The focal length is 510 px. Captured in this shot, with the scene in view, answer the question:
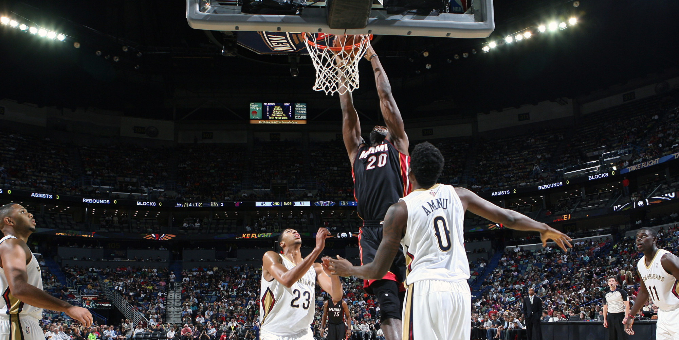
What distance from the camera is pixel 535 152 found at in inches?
1318

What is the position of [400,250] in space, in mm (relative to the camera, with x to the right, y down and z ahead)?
(538, 702, 4477)

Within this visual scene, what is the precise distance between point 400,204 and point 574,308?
15962mm

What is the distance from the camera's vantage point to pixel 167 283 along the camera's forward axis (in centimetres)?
2916

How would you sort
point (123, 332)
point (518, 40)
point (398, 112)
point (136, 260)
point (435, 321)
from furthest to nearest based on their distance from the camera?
1. point (136, 260)
2. point (518, 40)
3. point (123, 332)
4. point (398, 112)
5. point (435, 321)

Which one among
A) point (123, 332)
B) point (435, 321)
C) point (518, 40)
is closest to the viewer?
point (435, 321)

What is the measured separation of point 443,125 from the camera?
3741 centimetres

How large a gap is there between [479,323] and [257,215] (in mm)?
20981

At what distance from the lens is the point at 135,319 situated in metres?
24.9

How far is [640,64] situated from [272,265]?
1232 inches

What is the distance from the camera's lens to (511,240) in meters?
32.4

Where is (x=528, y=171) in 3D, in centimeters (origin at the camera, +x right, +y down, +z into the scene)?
(1207, 12, 3250)

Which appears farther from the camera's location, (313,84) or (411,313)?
(313,84)

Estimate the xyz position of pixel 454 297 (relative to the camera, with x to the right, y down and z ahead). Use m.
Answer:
(0.72, 0.80, 3.20)

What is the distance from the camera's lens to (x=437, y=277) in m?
3.24

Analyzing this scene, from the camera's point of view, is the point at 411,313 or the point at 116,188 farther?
the point at 116,188

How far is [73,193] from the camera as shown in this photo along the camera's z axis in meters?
30.1

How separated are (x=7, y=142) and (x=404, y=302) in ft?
110

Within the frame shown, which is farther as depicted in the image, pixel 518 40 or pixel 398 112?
pixel 518 40

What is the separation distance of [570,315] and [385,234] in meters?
14.5

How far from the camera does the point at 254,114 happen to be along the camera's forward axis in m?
34.0

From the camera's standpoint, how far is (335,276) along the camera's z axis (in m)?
4.82

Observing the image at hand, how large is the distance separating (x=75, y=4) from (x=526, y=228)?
2764cm
